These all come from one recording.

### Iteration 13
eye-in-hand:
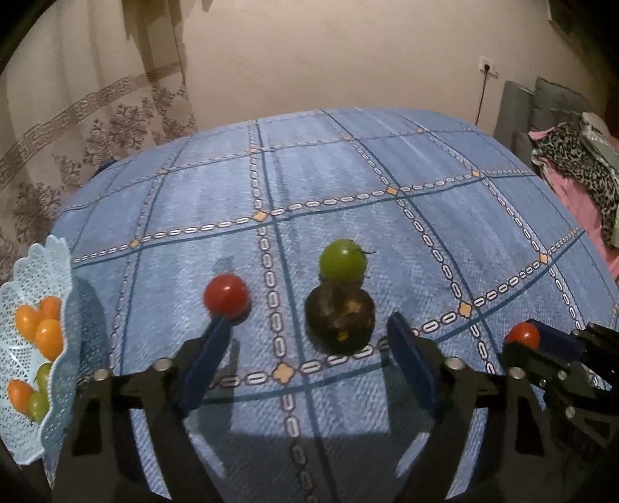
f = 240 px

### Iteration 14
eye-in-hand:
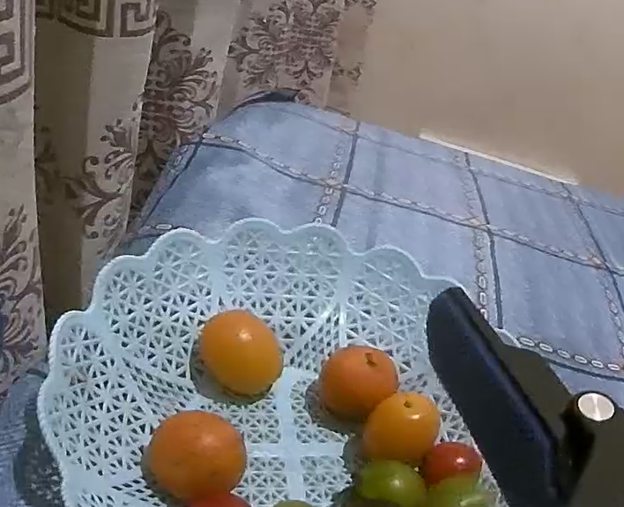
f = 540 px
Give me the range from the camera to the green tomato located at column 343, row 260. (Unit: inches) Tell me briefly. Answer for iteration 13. Looks like 5.5 inches.
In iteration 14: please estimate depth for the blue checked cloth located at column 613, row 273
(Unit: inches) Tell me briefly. 17.2 inches from the camera.
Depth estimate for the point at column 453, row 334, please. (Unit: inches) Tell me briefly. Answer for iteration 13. Approximately 5.0 inches.
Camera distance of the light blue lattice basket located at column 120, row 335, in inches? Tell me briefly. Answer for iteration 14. It's 9.2 inches away.
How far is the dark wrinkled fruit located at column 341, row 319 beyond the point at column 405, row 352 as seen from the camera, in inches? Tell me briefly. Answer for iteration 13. Close to 1.2 inches.
